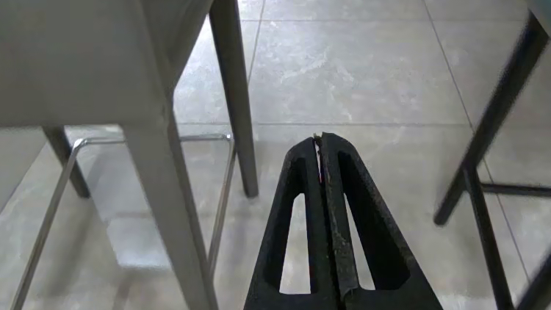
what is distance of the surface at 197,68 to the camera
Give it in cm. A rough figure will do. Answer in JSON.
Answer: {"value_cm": 146}
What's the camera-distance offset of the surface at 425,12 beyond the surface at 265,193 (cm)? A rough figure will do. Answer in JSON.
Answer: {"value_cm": 61}
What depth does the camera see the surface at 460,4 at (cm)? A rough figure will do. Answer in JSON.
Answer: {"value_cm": 170}
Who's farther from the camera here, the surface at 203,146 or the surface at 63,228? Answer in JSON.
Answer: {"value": "surface at 203,146"}
